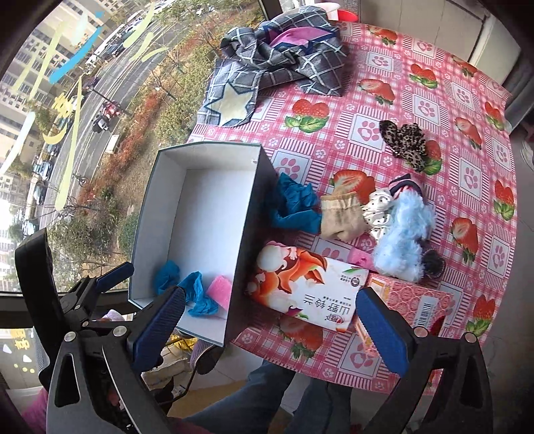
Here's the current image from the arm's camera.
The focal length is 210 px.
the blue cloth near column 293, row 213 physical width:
2.5 in
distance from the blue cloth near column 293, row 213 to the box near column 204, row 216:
7.0 in
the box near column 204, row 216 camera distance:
14.9 in
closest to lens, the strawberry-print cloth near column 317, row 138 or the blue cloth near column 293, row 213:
the blue cloth
